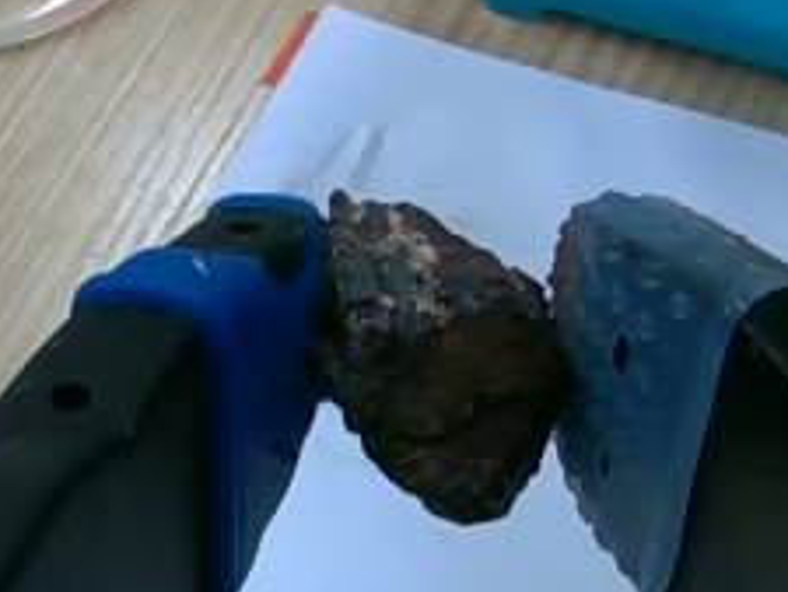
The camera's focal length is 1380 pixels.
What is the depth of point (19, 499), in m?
0.089
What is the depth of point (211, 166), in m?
0.263
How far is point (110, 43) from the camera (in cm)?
28.7
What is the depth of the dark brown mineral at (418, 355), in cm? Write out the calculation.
Real size ≈ 2.6 cm
Edge pixels: (330, 301), (548, 435)
Size in pixels = √((548 − 330)² + (435 − 301)²) = 256 px
Distance from the camera = focal length × real size / size in pixels = 1380 × 2.6 / 256 = 14.0 cm
